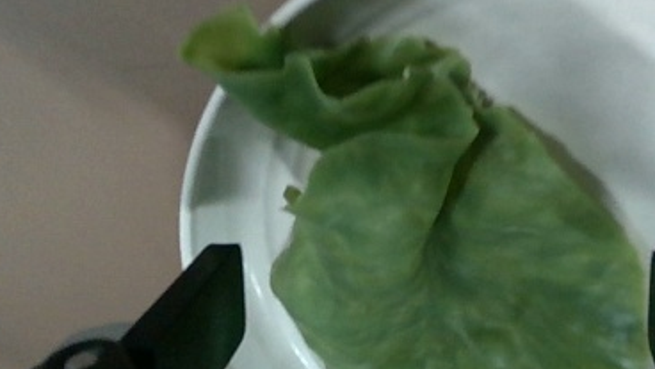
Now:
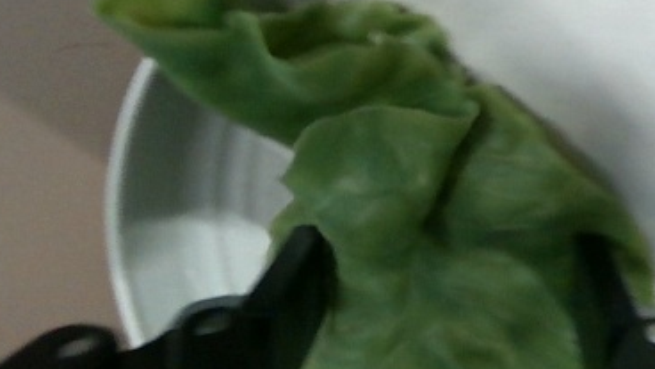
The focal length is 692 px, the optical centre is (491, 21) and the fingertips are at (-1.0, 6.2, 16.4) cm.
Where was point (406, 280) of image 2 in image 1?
[421, 269]
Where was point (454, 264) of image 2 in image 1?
[470, 257]
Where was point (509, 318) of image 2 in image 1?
[518, 305]
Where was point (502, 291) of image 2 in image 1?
[512, 282]
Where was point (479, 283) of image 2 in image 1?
[492, 274]
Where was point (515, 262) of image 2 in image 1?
[521, 258]
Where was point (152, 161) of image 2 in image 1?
[218, 158]
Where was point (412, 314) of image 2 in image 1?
[427, 296]
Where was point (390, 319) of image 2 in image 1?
[405, 299]
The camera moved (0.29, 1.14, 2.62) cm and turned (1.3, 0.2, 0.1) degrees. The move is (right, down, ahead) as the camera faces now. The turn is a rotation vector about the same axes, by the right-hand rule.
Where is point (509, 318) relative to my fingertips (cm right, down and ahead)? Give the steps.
Same point in image 1: (518, 305)
Lens distortion: small
With the camera's turn undone = (518, 305) rotated by (-1.3, -0.2, -0.1) degrees = (516, 323)
Shift in x = 516 − 509 = 7 px, too small to triangulate
Depth ≈ 15.0 cm
Right of the camera = (x − centre x) × depth ÷ focal length = (509 − 491) × 15.0 ÷ 692 = 0.4 cm
Down from the camera = (y − centre y) × depth ÷ focal length = (318 − 21) × 15.0 ÷ 692 = 6.4 cm
Offset = (right, down, depth) − fingertips = (0.4, 6.4, 15.0) − (-1.0, 6.2, 16.4) = (1.4, 0.2, -1.4) cm
Between the fingers? yes
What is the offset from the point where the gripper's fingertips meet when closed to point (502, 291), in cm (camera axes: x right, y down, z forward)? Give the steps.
Same point in image 1: (512, 282)
Lens distortion: small
With the camera's turn undone = (512, 282) rotated by (-1.3, -0.2, -0.1) degrees = (510, 300)
Shift in y = 300 − 291 = 9 px, too small to triangulate
Depth ≈ 14.8 cm
Right of the camera = (x − centre x) × depth ÷ focal length = (502 − 491) × 14.8 ÷ 692 = 0.2 cm
Down from the camera = (y − centre y) × depth ÷ focal length = (291 − 21) × 14.8 ÷ 692 = 5.8 cm
Offset = (right, down, depth) − fingertips = (0.2, 5.8, 14.8) − (-1.0, 6.2, 16.4) = (1.2, -0.4, -1.6) cm
Between the fingers? yes
